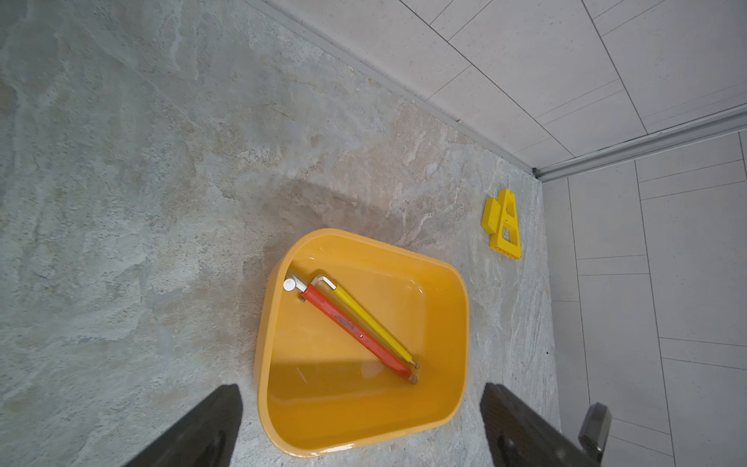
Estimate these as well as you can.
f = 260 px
If I wanted my jaws lined up with the yellow-sleeved hex key, how far would I slide sideways (cm)? No need to be exact. Return JSON. Count right as positive.
Answer:
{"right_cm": -2}
What forward distance along the tool axis separates the fingertips from the yellow-sleeved hex key (cm)? No need to be exact. Return JSON.
Answer:
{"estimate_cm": 17}
